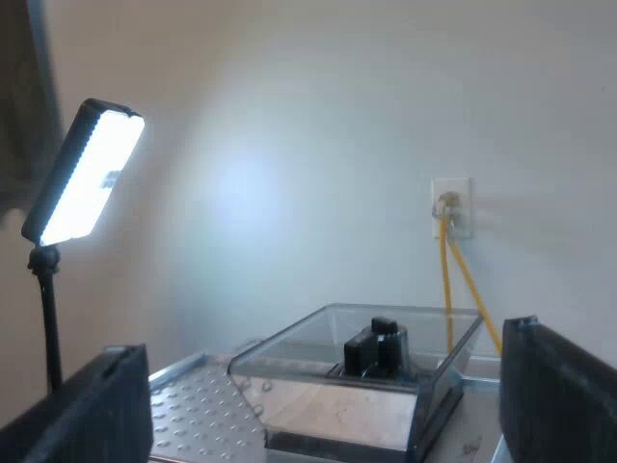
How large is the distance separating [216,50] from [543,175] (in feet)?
2.484

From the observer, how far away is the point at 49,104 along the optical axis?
4.967 ft

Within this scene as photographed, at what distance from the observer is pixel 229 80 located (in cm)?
133.8

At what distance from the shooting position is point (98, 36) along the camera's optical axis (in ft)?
4.791

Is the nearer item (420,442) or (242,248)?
(420,442)

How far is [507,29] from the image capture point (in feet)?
3.627

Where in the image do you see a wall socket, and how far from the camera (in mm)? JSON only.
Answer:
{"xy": [453, 205], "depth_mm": 1174}

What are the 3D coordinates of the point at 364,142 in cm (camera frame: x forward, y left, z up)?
(122.9, -10.0, 20.9)

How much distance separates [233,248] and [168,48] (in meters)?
0.494

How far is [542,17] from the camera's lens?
1.083 m

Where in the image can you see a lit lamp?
(87,174)

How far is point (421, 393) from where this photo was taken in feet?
1.067

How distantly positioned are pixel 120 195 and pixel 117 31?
1.300 ft

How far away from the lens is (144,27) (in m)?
1.410

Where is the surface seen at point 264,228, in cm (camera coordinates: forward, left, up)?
(133.3, 11.9, 3.2)

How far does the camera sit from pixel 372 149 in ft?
4.015

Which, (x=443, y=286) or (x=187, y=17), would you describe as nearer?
(x=443, y=286)

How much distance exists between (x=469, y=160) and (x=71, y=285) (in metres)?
1.076

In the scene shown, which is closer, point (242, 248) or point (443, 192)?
point (443, 192)
